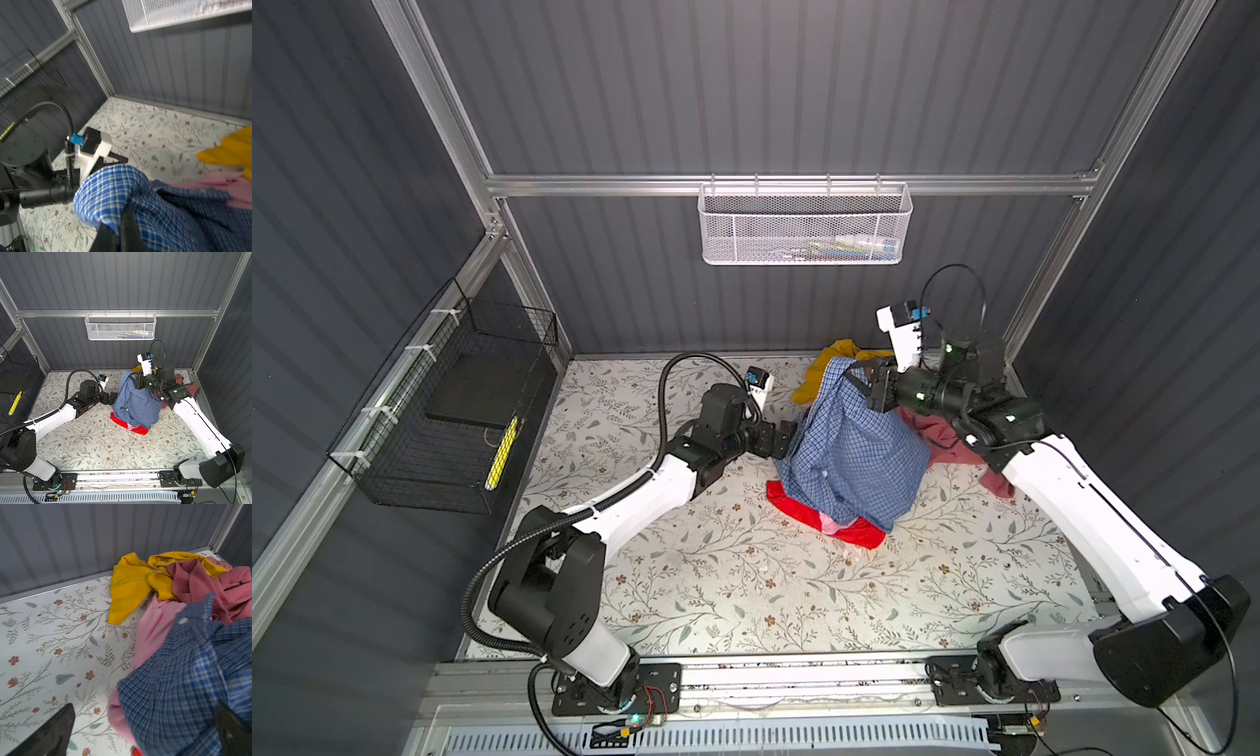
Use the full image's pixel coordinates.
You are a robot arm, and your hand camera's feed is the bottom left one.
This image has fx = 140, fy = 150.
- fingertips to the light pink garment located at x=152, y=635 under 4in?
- No
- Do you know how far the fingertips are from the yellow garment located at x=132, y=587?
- About 319mm
